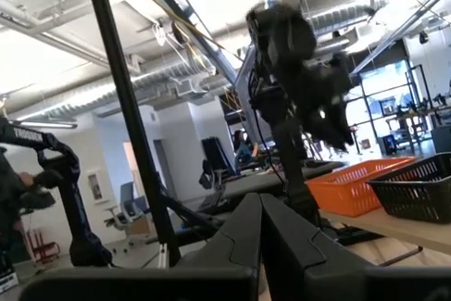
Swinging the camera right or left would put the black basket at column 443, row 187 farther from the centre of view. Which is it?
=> Left
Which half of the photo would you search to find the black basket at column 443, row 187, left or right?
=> Right
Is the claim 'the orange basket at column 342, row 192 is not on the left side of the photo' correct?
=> Yes
